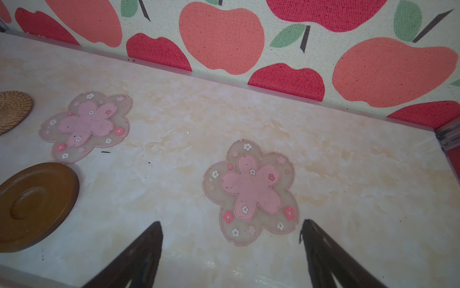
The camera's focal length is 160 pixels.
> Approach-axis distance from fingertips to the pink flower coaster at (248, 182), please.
Approximately 14.6 cm
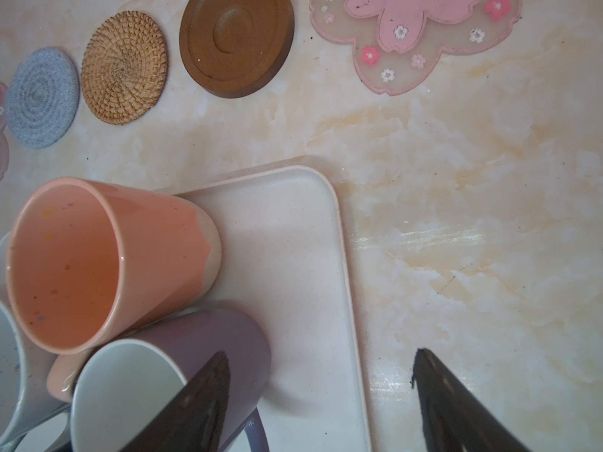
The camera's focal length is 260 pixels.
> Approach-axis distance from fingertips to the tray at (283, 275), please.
Approximately 10.5 cm
